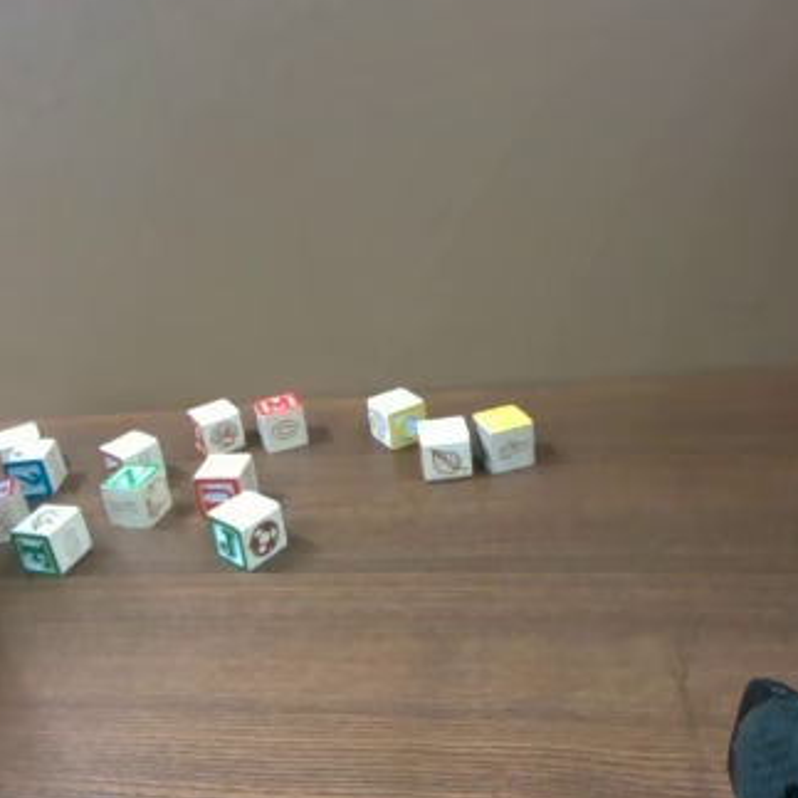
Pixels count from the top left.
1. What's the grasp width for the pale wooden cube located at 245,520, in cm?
Best guess: 4.3 cm.
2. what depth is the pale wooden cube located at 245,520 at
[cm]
Close to 44.2 cm.
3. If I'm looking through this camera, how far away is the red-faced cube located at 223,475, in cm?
It's about 48.9 cm away.
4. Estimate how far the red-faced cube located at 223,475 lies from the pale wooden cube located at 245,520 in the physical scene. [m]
My estimate is 0.055 m.
